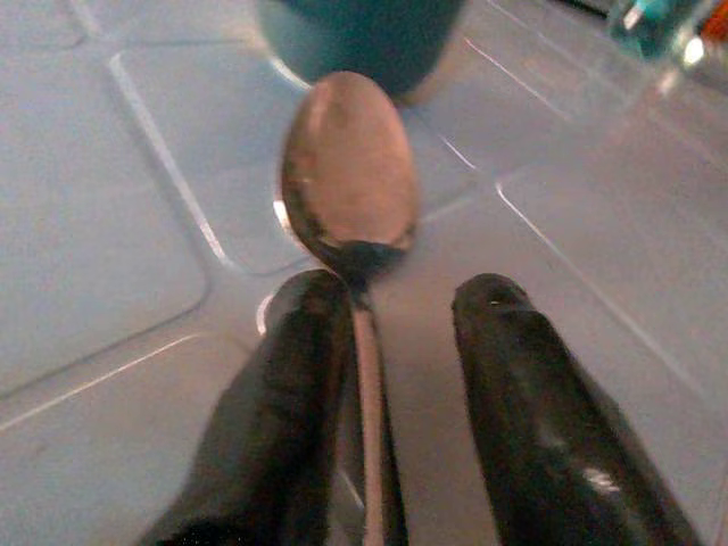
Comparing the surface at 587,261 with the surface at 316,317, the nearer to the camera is the surface at 316,317.
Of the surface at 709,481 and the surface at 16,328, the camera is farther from the surface at 709,481.
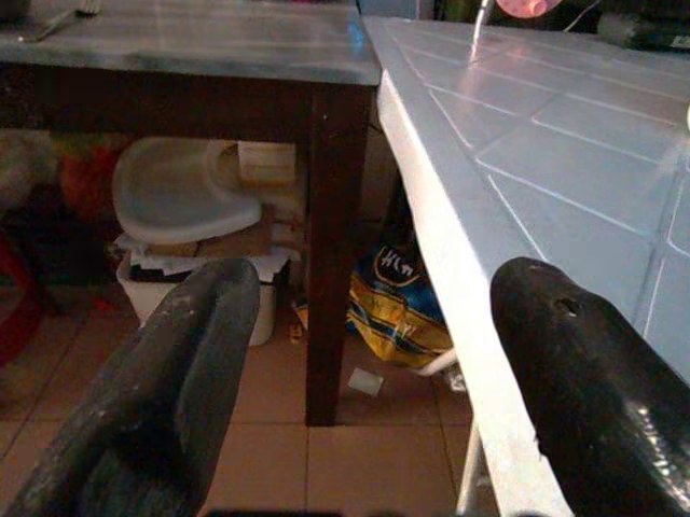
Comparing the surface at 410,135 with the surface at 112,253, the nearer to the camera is the surface at 410,135.
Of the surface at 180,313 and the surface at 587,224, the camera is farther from the surface at 587,224.
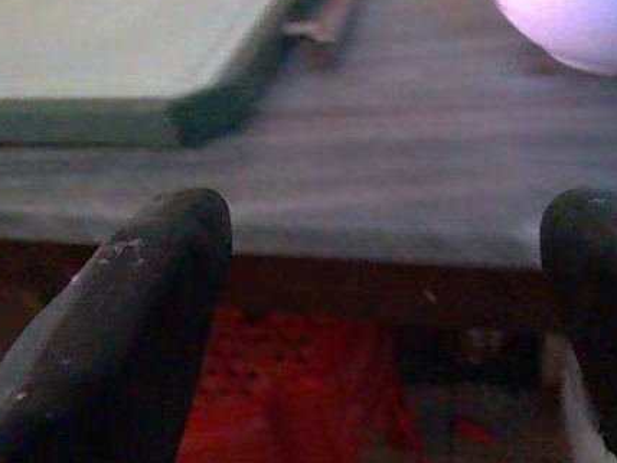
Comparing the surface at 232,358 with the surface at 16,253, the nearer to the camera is the surface at 16,253.
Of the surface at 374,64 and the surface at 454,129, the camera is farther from the surface at 374,64.
